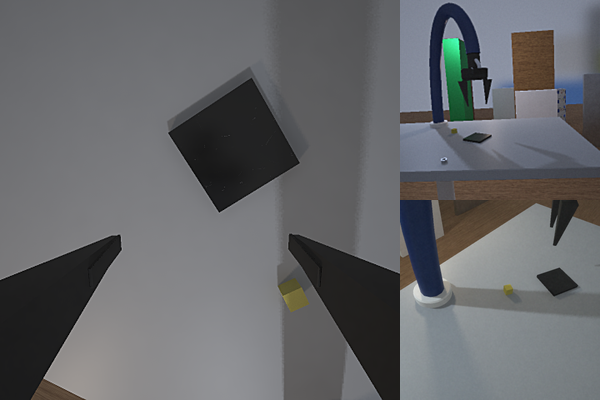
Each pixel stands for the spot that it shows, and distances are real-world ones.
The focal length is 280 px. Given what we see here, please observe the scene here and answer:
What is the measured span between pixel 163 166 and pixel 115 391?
0.238m

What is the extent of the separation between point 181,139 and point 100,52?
9.5 centimetres

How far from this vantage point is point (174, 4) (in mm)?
223

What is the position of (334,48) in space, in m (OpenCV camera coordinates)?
(0.109, -0.123, 0.228)

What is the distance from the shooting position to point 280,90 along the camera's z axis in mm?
234

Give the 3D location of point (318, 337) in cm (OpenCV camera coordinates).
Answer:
(11.8, 13.6, 27.9)

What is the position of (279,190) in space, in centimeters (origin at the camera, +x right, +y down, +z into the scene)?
(7.1, -0.9, 25.1)

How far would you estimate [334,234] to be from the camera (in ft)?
0.847

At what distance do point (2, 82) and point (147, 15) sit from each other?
13.2 centimetres

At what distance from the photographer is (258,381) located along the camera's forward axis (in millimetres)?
289

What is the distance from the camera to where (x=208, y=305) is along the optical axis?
27.3 centimetres

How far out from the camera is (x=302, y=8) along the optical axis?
222 mm

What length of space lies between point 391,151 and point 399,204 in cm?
4.9

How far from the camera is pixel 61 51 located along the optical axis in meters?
0.231

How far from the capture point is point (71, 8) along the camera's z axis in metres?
0.225

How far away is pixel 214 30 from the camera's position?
0.743 ft
